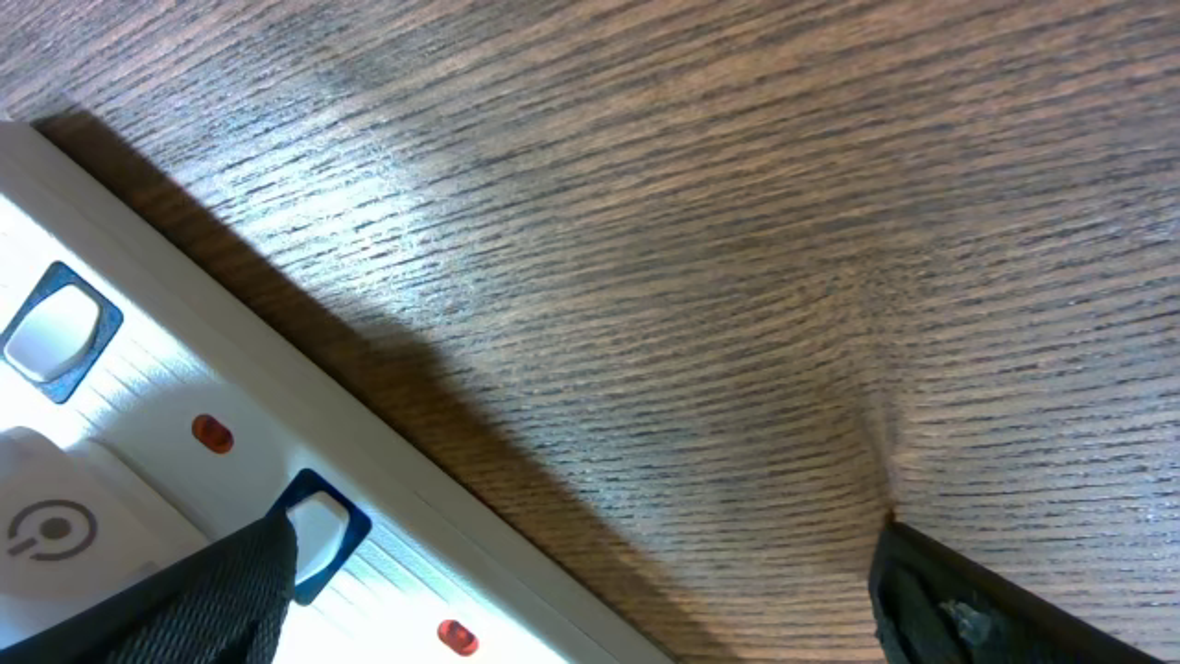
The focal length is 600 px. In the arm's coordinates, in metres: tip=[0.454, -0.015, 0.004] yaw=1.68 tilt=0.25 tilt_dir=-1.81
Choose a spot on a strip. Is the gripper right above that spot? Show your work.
Strip: pixel (168, 463)
Spot straight below the gripper: (603, 494)
Offset right in the image ≈ -0.074 m
Offset up in the image ≈ 0.007 m
Image right, in the arm's axes = (cos(yaw), sin(yaw)) = (cos(1.68), sin(1.68)) = (-0.109, 0.994)
Image up, in the arm's axes = (-sin(yaw), cos(yaw)) = (-0.994, -0.109)
Move = offset right × image right + offset up × image up = -0.074 × (-0.109, 0.994) + 0.007 × (-0.994, -0.109) = (0.001, -0.074) m
Target = tip + move = (0.454, -0.015) + (0.001, -0.074) = (0.455, -0.089) m
Length of the move = √(0.001² + (-0.074)²) = 0.074 m
Lined up (within 0.02 m)? 0.074 ≥ 0.02, so no
